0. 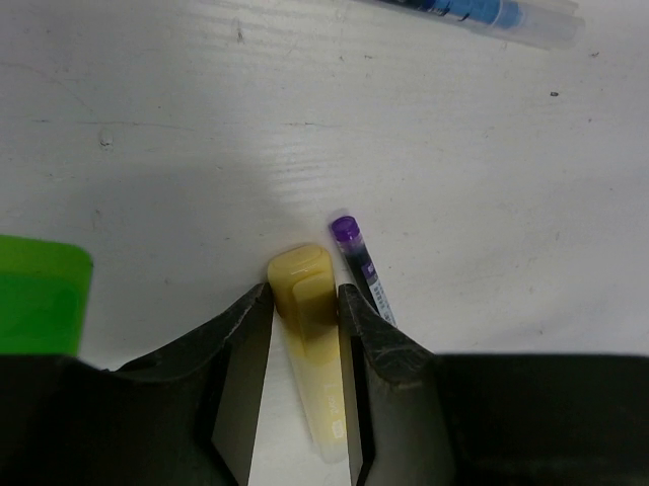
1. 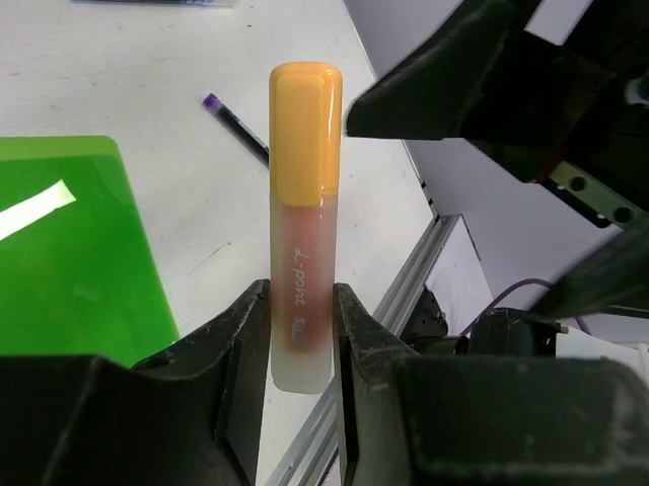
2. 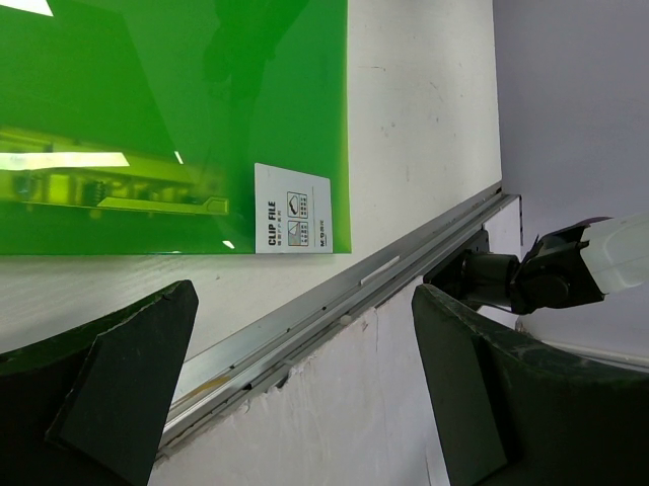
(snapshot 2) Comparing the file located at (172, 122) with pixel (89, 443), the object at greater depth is the file located at (172, 122).
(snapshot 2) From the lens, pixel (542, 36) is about 59.9 centimetres away.
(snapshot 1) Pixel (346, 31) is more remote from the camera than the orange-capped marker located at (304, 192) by 34.6 centimetres.
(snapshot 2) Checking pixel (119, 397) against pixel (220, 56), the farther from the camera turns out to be pixel (220, 56).
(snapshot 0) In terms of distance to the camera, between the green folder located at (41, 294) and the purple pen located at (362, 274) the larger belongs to the purple pen.
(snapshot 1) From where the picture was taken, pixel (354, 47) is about 48.6 centimetres away.
